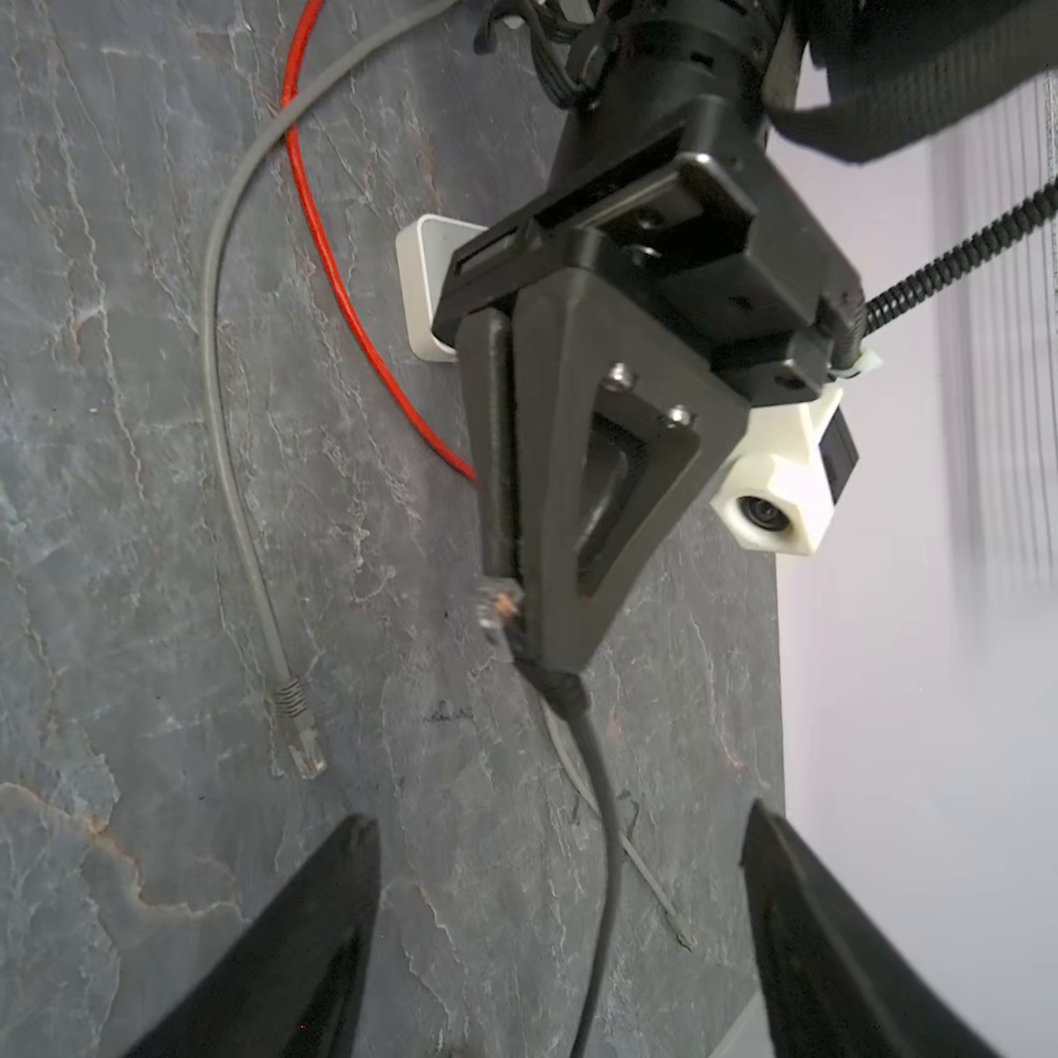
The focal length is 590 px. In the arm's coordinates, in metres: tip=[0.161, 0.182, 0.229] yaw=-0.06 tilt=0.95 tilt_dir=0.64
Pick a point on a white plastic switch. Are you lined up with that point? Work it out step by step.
White plastic switch: at (425, 248)
Where the gripper would land if it went straight down: (162, 676)
Offset right in the image: about 0.104 m
Offset up in the image: about 0.198 m
Image right, in the arm's axes = (cos(yaw), sin(yaw)) = (cos(-0.06), sin(-0.06)) = (0.998, -0.060)
Image up, in the arm's axes = (-sin(yaw), cos(yaw)) = (0.060, 0.998)
Move = offset right * image right + offset up * image up = 0.104 * (0.998, -0.060) + 0.198 * (0.060, 0.998) = (0.116, 0.191) m
Target = tip + move = (0.161, 0.182) + (0.116, 0.191) = (0.277, 0.373) m
Length of the move = sqrt(0.116^2 + 0.191^2) = 0.223 m
Lined up (within 0.02 m)? 0.223 >= 0.02, so no
